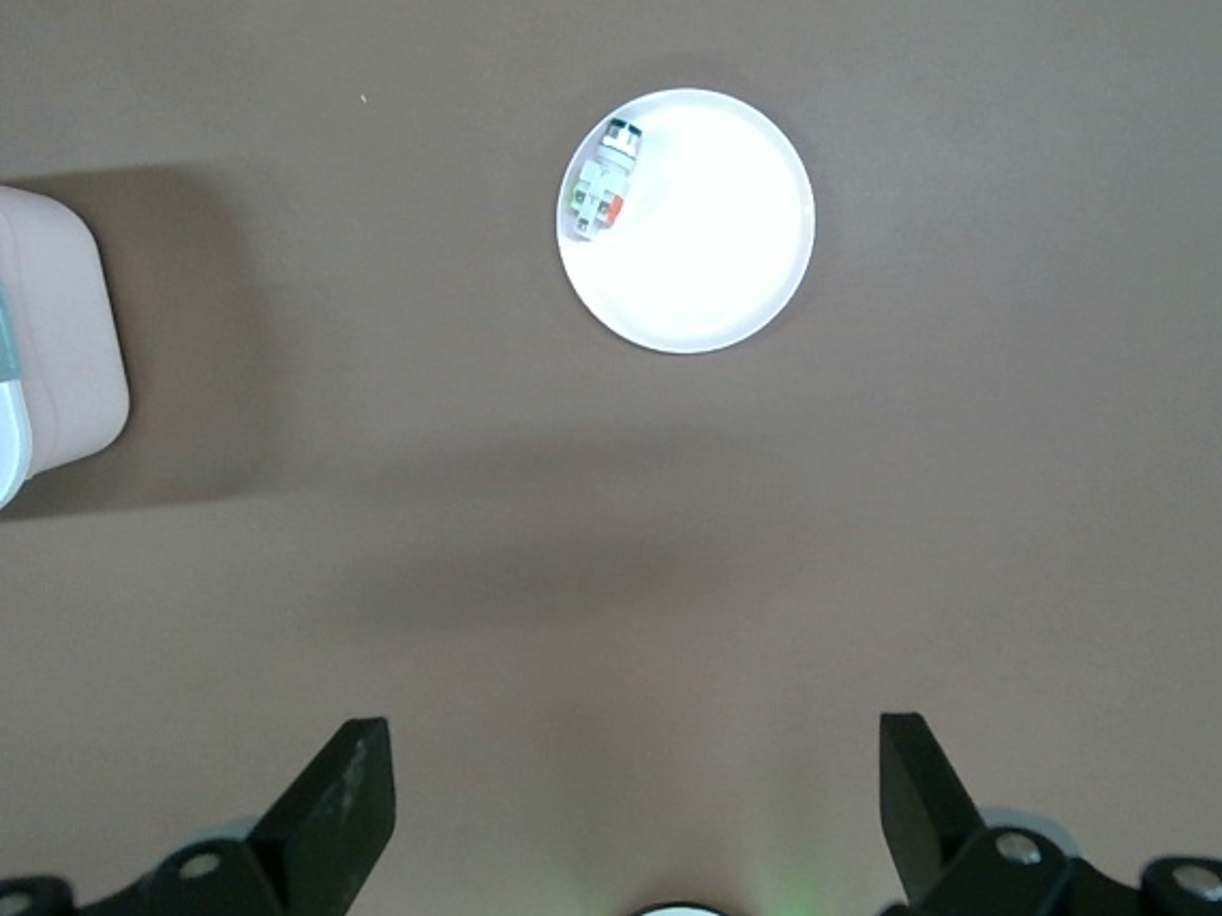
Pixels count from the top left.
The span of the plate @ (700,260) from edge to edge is 18.4cm.
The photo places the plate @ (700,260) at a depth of 60.7cm.
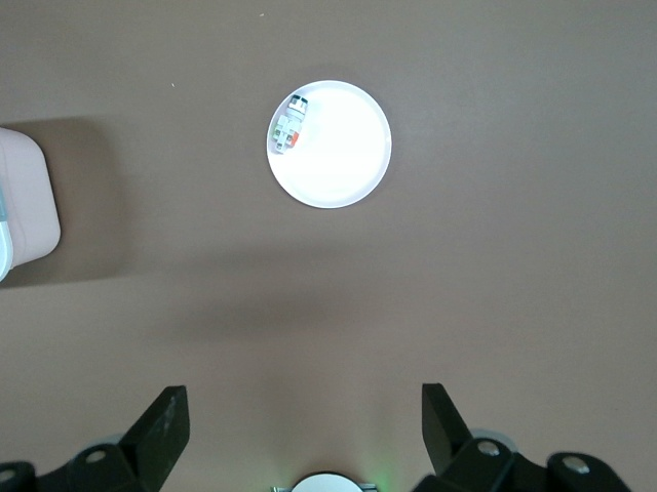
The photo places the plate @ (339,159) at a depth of 60.1cm.
